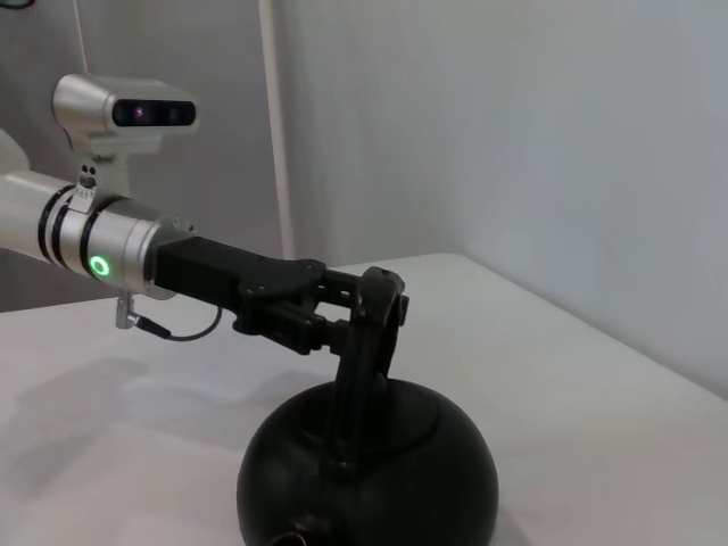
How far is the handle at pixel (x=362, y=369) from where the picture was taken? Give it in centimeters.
30 cm

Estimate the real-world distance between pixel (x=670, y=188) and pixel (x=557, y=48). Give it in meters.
0.16 m

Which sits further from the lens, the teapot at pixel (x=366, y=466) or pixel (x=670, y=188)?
Pixel (x=670, y=188)

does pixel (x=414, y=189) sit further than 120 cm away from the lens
No

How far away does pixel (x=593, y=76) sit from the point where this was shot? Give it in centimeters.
55 cm

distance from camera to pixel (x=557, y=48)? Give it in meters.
0.58 m

